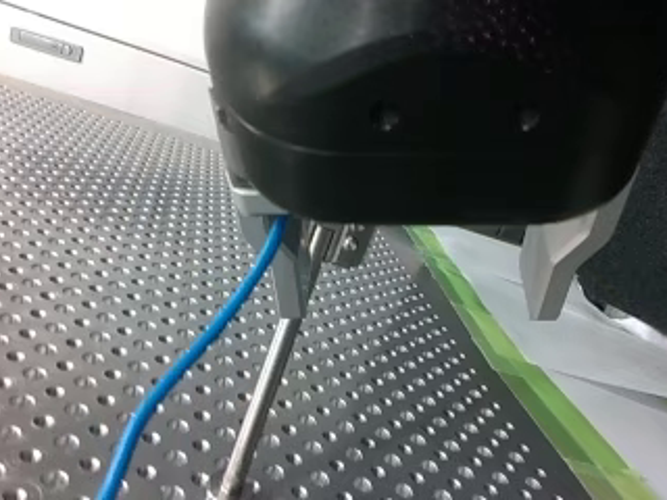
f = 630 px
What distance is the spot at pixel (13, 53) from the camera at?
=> 113.1 cm
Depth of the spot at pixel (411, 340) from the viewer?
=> 43.5 cm
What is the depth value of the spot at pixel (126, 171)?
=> 57.5 cm
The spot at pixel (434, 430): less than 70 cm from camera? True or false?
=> true
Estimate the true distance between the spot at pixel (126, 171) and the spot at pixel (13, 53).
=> 71.5 cm
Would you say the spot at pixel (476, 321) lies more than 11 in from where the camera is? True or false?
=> true
